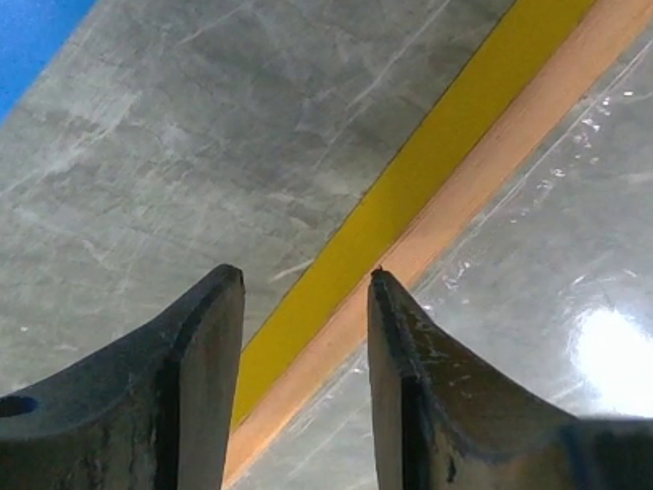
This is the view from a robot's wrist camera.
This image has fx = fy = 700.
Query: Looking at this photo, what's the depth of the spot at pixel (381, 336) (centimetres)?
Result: 12.3 cm
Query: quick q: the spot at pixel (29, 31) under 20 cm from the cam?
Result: Yes
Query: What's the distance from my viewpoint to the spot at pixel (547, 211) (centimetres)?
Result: 20.1 cm
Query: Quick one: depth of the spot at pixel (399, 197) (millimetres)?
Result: 173 mm
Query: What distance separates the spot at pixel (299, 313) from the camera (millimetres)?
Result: 196 mm
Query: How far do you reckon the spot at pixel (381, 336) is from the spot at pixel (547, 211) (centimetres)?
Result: 9.8 cm
